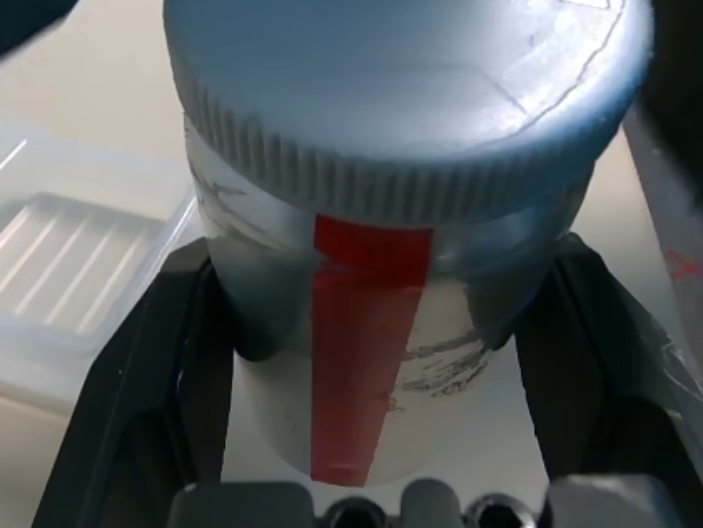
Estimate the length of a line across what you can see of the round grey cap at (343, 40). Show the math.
True size ≈ 4.8 cm
Opposite edges: (167, 32), (647, 55)
Apparent size = √((647 − 167)² + (55 − 32)²) = 481 px
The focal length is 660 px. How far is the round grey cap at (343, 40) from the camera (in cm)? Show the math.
Distance from the camera = focal length × true size ÷ apparent size = 660 × 4.8 ÷ 481 = 6.6 cm
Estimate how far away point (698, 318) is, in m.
1.173
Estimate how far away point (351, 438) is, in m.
0.110
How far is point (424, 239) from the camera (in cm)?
7.0
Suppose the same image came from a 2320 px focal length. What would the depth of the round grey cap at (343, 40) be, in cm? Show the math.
Distance from the camera = focal length × true size ÷ apparent size = 2320 × 4.8 ÷ 481 = 23.2 cm
